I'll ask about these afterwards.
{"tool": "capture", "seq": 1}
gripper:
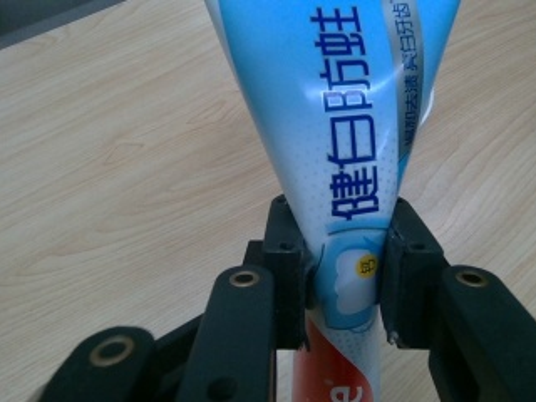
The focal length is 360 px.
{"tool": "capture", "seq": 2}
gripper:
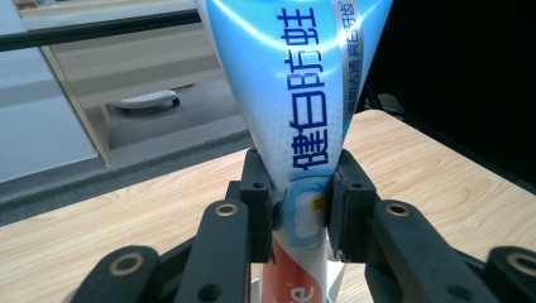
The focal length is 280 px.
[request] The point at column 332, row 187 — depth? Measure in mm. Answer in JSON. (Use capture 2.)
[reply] {"result_mm": 88}
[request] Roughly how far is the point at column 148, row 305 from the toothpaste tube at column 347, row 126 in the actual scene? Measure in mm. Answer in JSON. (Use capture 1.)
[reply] {"result_mm": 196}
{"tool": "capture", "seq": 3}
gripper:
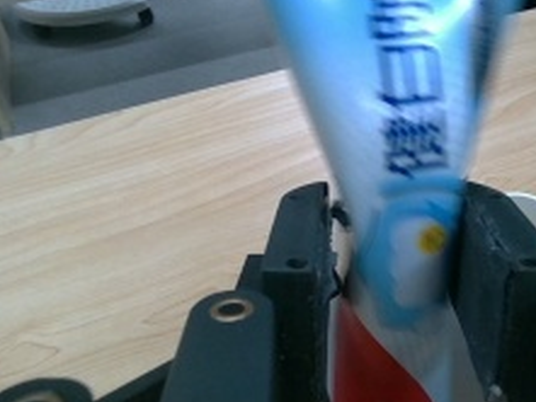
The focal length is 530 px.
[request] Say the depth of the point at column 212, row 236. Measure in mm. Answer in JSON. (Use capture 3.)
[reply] {"result_mm": 293}
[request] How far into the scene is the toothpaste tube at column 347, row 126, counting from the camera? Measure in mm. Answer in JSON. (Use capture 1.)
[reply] {"result_mm": 76}
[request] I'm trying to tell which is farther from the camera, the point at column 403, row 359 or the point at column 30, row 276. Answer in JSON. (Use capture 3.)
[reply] {"result": "point at column 30, row 276"}
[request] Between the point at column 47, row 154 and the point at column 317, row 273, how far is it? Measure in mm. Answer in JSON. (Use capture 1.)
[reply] {"result_mm": 282}
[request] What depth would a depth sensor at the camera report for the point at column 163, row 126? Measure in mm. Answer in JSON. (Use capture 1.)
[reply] {"result_mm": 299}
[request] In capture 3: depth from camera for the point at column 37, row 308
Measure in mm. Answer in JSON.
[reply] {"result_mm": 270}
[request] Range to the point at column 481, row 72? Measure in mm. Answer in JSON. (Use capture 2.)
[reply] {"result_mm": 1140}
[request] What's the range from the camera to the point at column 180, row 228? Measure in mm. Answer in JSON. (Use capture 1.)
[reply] {"result_mm": 254}
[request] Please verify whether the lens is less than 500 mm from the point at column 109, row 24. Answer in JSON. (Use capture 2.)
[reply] {"result": false}
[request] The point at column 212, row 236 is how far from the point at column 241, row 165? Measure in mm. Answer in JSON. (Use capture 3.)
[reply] {"result_mm": 60}
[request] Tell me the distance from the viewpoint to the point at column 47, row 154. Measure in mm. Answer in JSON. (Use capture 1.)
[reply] {"result_mm": 296}
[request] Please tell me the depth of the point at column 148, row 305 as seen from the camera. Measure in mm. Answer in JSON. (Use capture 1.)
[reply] {"result_mm": 230}
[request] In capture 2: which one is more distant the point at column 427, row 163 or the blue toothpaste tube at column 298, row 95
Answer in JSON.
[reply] {"result": "point at column 427, row 163"}
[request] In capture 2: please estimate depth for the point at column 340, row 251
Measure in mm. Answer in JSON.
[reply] {"result_mm": 83}
